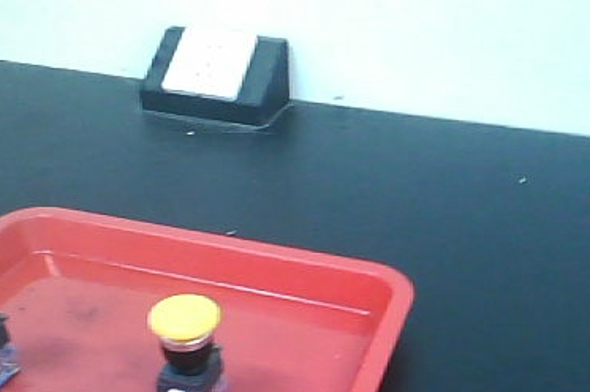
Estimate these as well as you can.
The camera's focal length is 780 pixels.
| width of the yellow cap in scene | 3.9 centimeters. |
